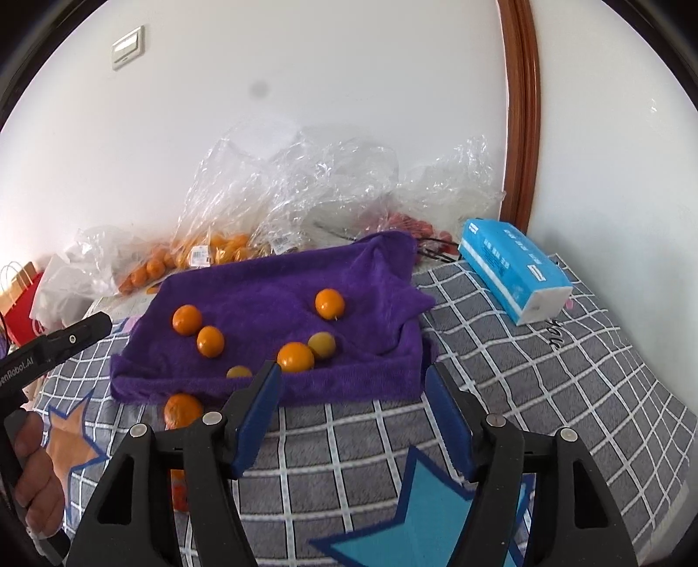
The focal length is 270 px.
true distance the spot at pixel (552, 343) to the spot at pixel (278, 240) (cm) ... 38.7
distance from camera to the purple towel at (262, 297) (cm) ... 33.9
nearer of the spot at pixel (332, 287) and the checked blanket at (545, 393) ... checked blanket at (545, 393)
the spot at pixel (269, 450) camera distance (cm) ... 18.6
